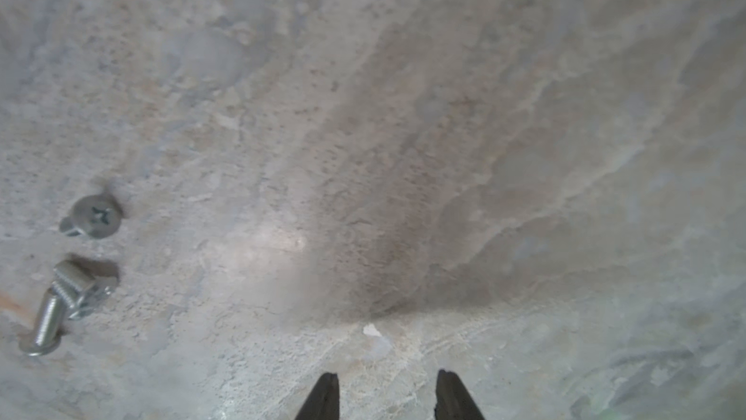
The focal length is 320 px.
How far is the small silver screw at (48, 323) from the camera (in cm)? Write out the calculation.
True size ≈ 2.1 cm
Opposite edges: (32, 355), (61, 299)
Apparent size = sqrt((61 - 32)^2 + (355 - 299)^2) = 63 px
Depth = focal length * true size / apparent size = 320 * 2.1 / 63 = 10.7 cm
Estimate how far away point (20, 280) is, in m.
0.107
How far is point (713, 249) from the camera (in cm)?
10.9
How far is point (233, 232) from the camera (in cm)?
10.3
